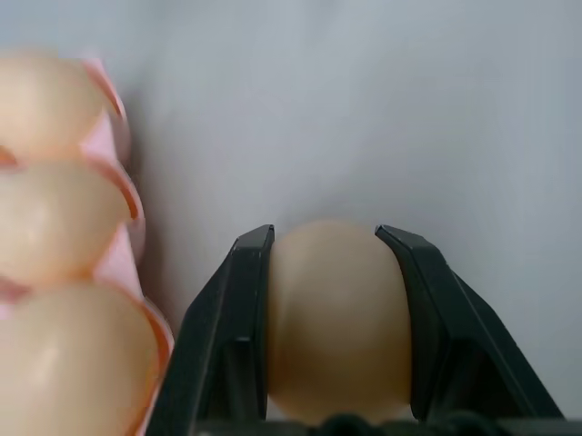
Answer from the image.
How far does point (257, 303) lie from the point of view of this shot?
6.6 cm
What depth would a depth sensor at the camera report for point (122, 248)?
9.2 cm
What distance is the egg carton seen at (114, 273) from the camera at?
8.9 cm
how far apart the egg carton seen at (114, 273) and point (270, 384)
4.8 cm
